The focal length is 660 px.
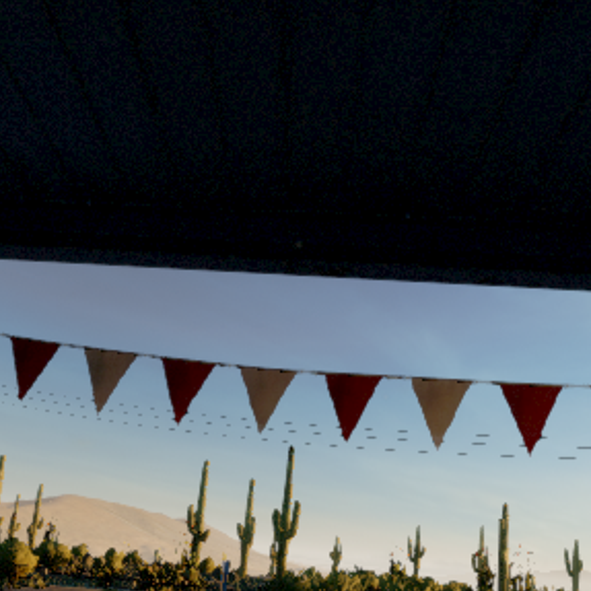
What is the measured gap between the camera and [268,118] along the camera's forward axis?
358cm

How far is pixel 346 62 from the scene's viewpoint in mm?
3219

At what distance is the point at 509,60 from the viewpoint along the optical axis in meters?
3.18

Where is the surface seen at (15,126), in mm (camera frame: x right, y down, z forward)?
(-1543, -890, 3730)

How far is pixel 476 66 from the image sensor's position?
3.21 m

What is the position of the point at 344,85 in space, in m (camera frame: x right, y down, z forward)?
(0.20, -0.91, 3.35)

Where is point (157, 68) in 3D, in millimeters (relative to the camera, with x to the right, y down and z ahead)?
(-661, -1007, 3298)

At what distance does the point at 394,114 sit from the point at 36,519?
8052cm

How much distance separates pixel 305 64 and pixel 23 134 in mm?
1646

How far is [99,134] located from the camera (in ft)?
12.3

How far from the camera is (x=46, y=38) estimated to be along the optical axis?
315 cm

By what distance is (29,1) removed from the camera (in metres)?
2.97

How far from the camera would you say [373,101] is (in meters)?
3.44

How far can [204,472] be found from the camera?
5451 centimetres
